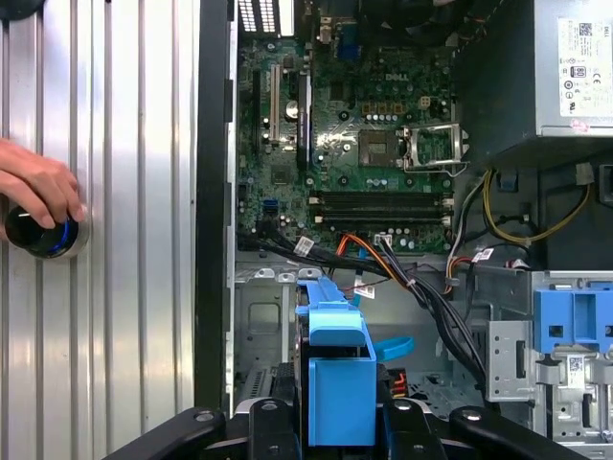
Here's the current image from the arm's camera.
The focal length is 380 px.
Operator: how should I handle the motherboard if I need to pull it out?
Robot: Ground yourself first and hold it by the edges, keeping fingers off the chips and contacts.
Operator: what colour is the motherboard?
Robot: The motherboard is green.
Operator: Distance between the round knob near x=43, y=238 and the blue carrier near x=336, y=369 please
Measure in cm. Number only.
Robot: 39.6
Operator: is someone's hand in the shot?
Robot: Yes, there's a hand at the left edge holding a round black object.
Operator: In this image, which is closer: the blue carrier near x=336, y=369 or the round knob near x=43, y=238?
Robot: blue carrier
